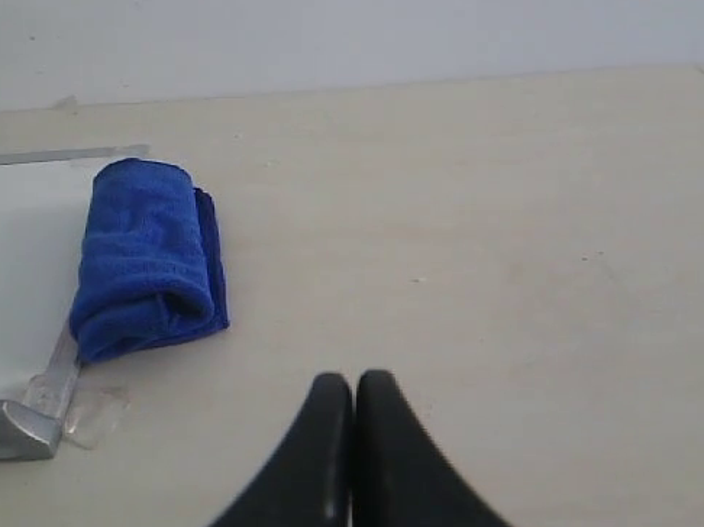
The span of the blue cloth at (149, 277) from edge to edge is 9 centimeters.
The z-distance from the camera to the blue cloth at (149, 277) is 38 centimeters.
